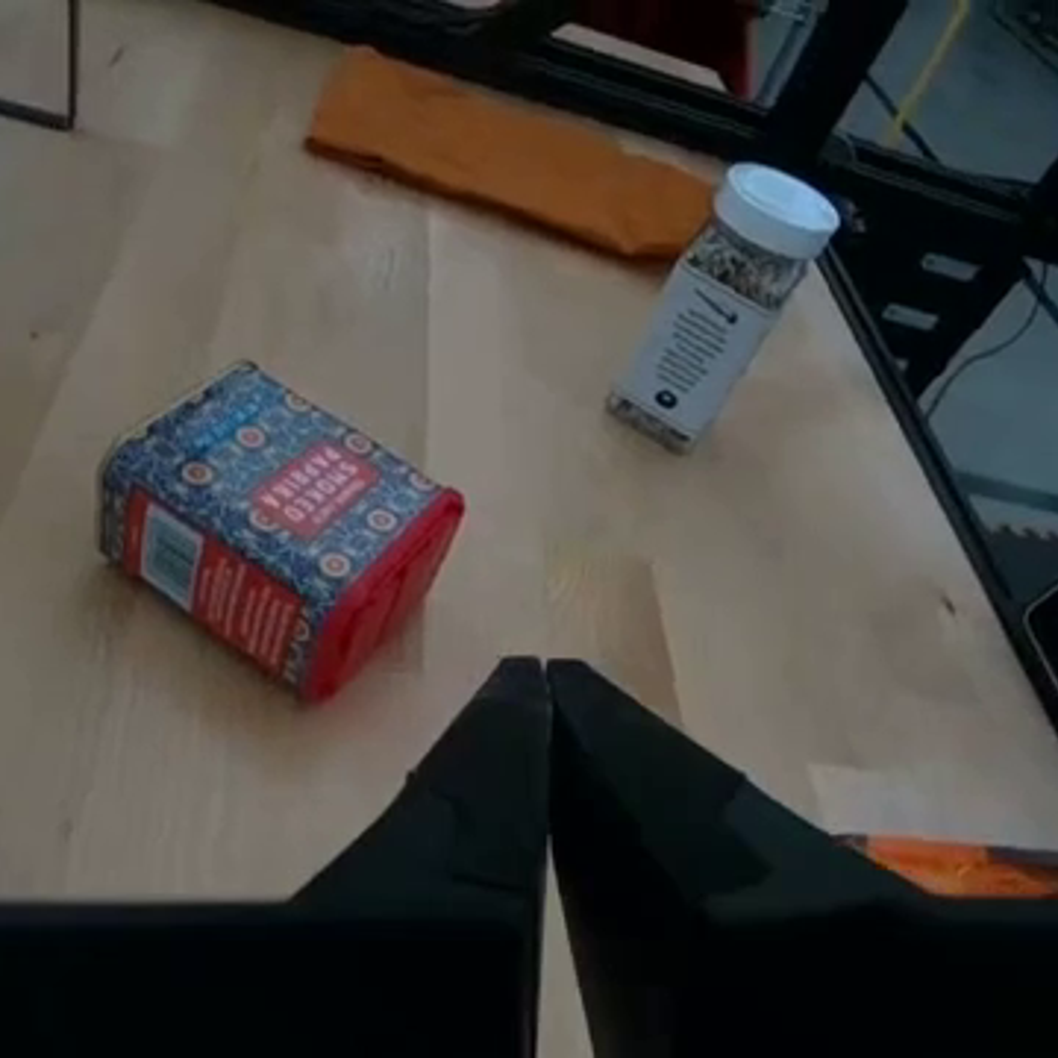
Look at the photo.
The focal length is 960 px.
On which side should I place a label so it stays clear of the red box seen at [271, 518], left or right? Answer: Right.
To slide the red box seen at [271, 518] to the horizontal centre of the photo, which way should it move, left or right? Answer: Right.
